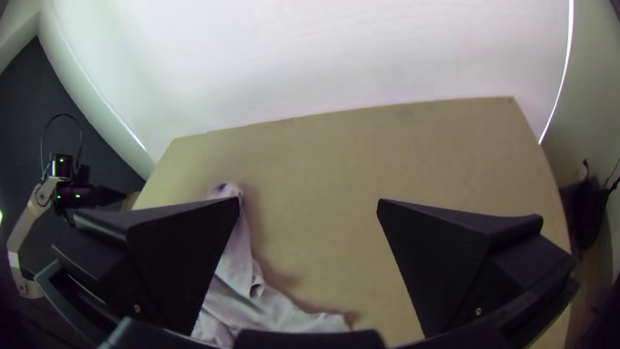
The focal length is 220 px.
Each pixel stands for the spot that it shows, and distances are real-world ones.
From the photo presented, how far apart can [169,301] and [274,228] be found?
361mm

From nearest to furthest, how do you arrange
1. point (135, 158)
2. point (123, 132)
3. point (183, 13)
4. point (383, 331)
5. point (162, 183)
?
1. point (383, 331)
2. point (183, 13)
3. point (162, 183)
4. point (123, 132)
5. point (135, 158)

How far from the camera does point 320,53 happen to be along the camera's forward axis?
47.3 cm

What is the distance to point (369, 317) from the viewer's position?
0.23 m

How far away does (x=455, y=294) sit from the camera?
0.04 m

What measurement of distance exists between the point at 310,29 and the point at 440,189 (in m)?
0.41

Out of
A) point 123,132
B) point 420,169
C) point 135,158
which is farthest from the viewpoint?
point 135,158

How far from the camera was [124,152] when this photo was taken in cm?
121.5

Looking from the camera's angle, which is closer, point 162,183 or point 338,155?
point 338,155

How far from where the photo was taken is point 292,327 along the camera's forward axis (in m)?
0.25

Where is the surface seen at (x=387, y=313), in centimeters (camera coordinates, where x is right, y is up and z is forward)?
(10.7, -22.9, 22.8)

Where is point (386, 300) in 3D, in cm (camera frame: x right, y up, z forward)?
(10.8, -21.4, 24.3)

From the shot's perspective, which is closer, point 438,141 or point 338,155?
point 438,141

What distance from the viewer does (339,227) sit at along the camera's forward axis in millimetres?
351

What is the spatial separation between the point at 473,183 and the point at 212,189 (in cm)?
55.6

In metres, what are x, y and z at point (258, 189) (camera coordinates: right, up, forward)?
(-0.110, -0.093, 0.475)

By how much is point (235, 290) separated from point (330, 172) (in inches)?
11.59

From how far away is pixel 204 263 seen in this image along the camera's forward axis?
7.0 centimetres

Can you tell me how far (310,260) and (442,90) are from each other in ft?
1.54

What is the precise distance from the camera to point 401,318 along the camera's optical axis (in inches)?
8.44

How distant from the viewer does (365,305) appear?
0.25 meters

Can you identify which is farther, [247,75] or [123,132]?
[123,132]

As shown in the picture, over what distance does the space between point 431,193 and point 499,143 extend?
0.19 meters
